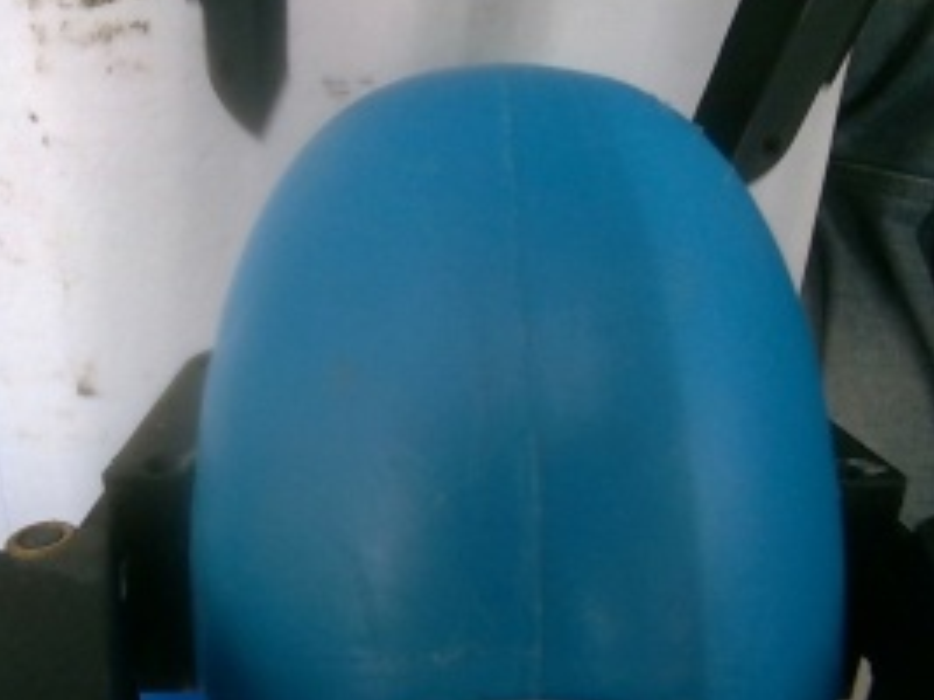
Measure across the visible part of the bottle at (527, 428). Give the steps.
Real size: about 5.9 cm
Edge pixels: (201, 428), (827, 428)
Apparent size = 827 - 201 = 626 px
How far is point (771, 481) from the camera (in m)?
0.06
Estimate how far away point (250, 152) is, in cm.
25.5
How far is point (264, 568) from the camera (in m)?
0.07
